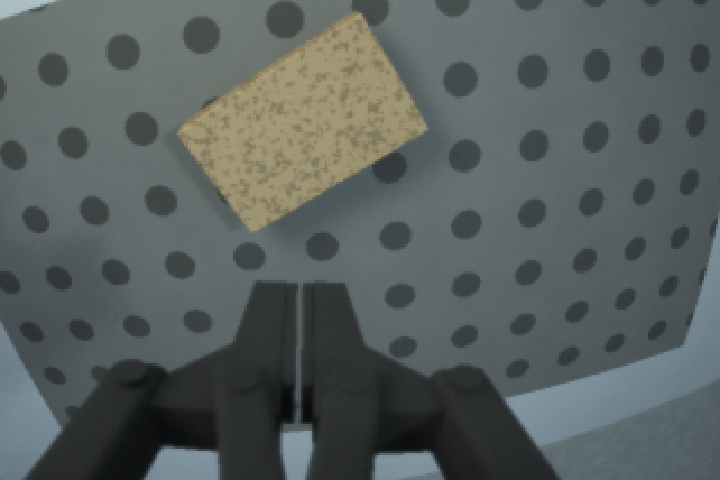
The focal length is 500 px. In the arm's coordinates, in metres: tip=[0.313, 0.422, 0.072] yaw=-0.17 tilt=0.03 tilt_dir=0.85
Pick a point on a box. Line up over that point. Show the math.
Box: at (303, 124)
Where the gripper would land: (298, 99)
Offset right in the image ~ 0.002 m
Offset up in the image ~ -0.012 m
Image right, in the arm's axes = (cos(yaw), sin(yaw)) = (cos(-0.17), sin(-0.17)) = (0.986, -0.169)
Image up, in the arm's axes = (-sin(yaw), cos(yaw)) = (0.169, 0.986)
Move = offset right * image right + offset up * image up = 0.002 * (0.986, -0.169) + (-0.012) * (0.169, 0.986) = (0.000, -0.012) m
Goal = tip + move = (0.313, 0.422) + (0.000, -0.012) = (0.313, 0.410) m
Distance to move = sqrt(0.000**2 + (-0.012)**2) = 0.012 m
Lined up already (within 0.02 m)? 0.012 < 0.02, so yes
